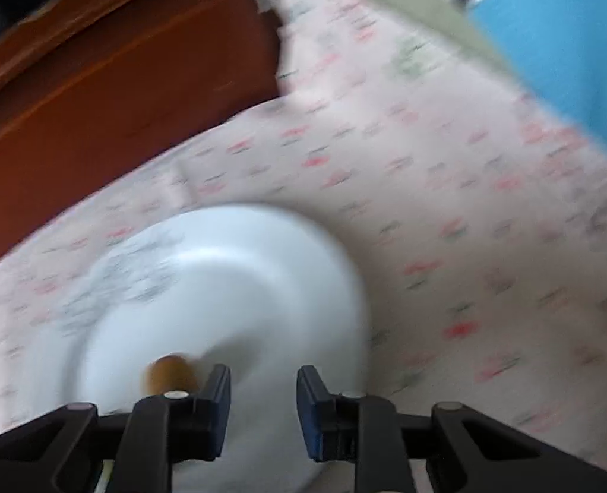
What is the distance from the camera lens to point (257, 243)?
249 millimetres

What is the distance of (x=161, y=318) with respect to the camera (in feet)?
0.809

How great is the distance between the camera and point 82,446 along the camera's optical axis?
0.069 meters

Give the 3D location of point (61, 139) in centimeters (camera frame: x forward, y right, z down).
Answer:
(30.5, -18.9, -8.8)

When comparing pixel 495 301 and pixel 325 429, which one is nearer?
pixel 325 429

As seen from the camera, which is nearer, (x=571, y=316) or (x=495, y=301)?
(x=571, y=316)

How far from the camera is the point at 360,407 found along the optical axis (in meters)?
0.091

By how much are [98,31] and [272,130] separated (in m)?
0.153

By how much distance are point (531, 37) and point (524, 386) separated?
136 millimetres

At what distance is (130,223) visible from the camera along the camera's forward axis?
32.1 centimetres

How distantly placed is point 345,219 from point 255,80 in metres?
0.164

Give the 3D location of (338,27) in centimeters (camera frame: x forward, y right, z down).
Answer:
(25.3, 2.5, -13.7)

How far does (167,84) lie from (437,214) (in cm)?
22.4

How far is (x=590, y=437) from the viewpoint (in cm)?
13.8

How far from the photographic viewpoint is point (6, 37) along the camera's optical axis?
225 millimetres

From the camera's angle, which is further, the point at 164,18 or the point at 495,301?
the point at 164,18

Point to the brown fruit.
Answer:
(173,373)

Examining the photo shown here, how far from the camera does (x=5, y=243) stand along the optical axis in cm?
33.5
